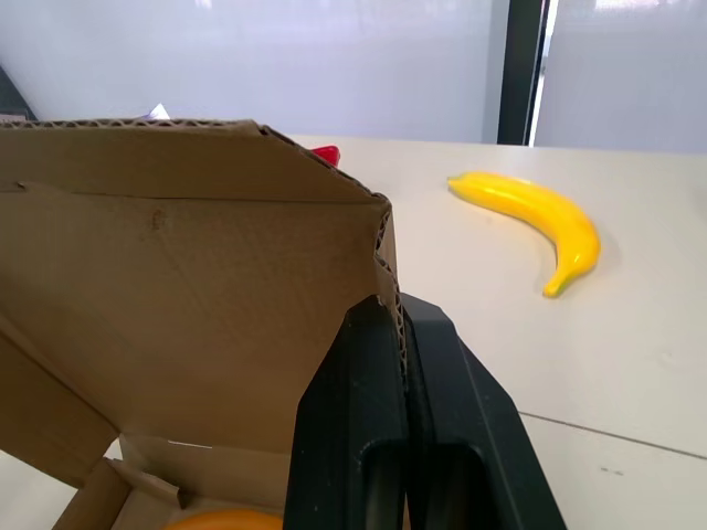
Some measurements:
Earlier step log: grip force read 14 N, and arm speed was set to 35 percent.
Is the spot at (313,241) further back in the scene than the spot at (620,472)? Write 1 for yes and 0 for no.
=> 0
Is the camera more than 60 mm away from the spot at (223,307)? Write 1 for yes and 0 for no.
=> 1
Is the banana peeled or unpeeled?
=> The banana is whole and unpeeled.
Pick the nearer of the spot at (579,80) and the spot at (660,465).
=> the spot at (660,465)
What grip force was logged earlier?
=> The logged grip force was 14 N.
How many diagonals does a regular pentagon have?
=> A regular pentagon has five diagonals.
Find the distance between the banana near (535,221) and the camera.
=> roughly 420 mm
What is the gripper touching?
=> The gripper is at the edge of a brown cardboard box, which appears to be between its jaws.
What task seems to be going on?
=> The robot seems to be handling an open cardboard box, perhaps to move it or close it.
